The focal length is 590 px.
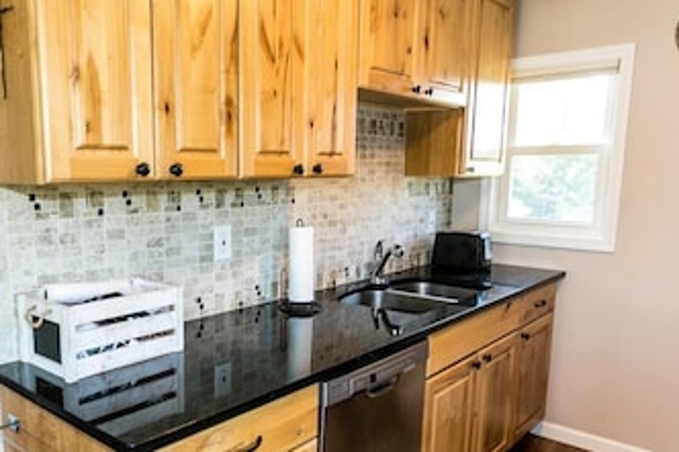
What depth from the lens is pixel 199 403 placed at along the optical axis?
4.36 ft

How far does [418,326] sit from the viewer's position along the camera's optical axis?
6.89 feet

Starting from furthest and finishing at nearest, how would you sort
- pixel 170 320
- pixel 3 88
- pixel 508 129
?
1. pixel 508 129
2. pixel 170 320
3. pixel 3 88

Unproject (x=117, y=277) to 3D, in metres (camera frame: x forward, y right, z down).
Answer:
(1.76, -0.71, 0.16)

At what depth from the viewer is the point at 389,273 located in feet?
10.4

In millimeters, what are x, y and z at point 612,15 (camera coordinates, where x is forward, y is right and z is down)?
(3215, 1269, -1003)

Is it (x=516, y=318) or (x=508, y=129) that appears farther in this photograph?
(x=508, y=129)

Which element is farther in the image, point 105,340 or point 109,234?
point 109,234

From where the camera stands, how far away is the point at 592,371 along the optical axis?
336cm

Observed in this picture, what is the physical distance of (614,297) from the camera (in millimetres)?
3284

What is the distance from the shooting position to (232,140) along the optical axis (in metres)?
1.73

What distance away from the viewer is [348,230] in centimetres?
287

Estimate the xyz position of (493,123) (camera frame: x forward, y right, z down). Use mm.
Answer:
(3297, 762, -519)

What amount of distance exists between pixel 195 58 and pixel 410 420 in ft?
4.51

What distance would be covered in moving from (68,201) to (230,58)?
64cm

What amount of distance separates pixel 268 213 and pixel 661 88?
1993 mm

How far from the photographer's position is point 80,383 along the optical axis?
4.53 feet

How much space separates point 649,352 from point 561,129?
1.22 m

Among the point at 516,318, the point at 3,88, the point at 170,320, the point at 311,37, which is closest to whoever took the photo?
the point at 3,88

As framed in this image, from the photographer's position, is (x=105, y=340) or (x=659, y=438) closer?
(x=105, y=340)

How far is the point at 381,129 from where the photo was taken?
3.05 metres

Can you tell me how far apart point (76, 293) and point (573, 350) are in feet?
8.97

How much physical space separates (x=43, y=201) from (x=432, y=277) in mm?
2069
